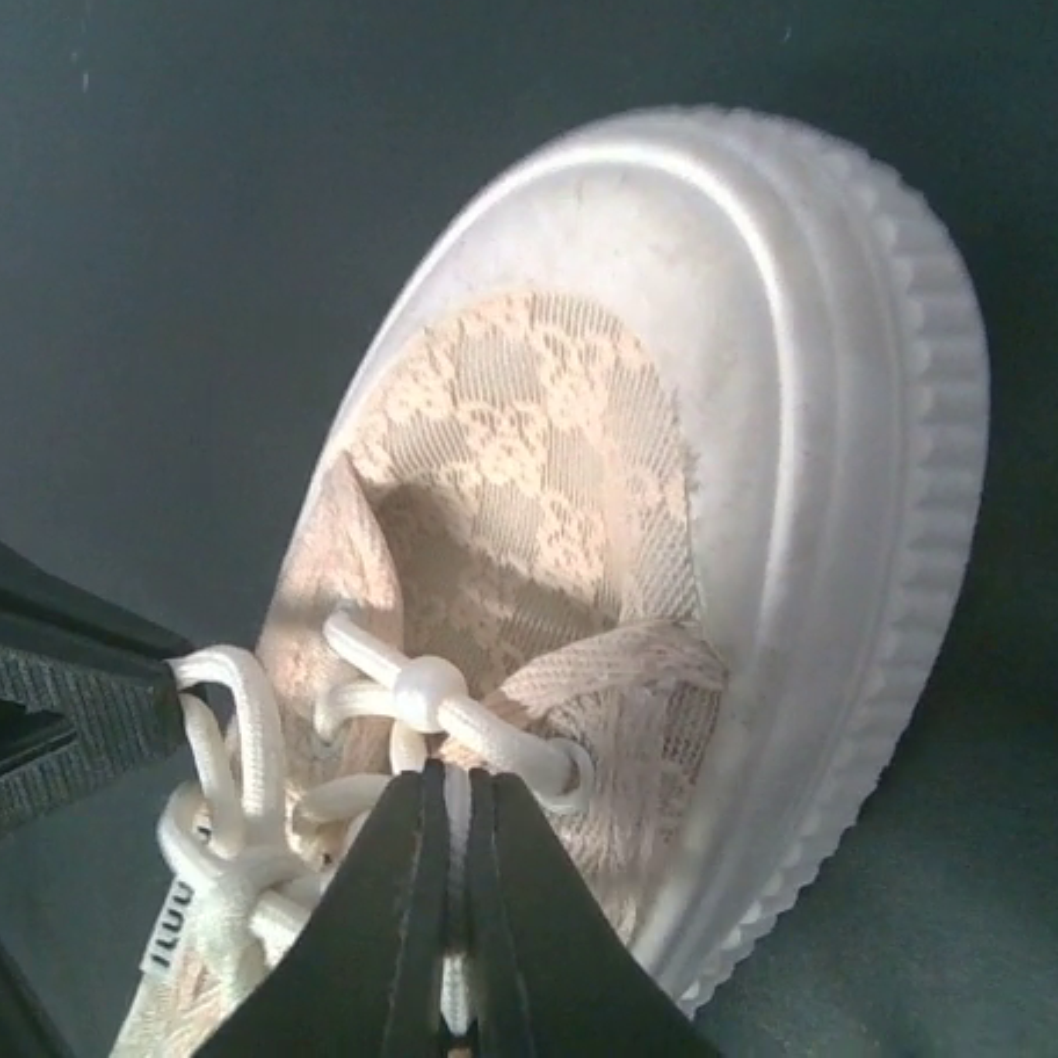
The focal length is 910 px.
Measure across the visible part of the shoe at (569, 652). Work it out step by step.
Real size ≈ 9.5 cm
Opposite edges: (309, 495), (849, 821)
Size in the image = √((849 − 309)² + (821 − 495)²) = 631 px
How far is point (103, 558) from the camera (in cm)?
30.5
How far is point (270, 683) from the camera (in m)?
0.14
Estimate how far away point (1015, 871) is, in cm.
11.9
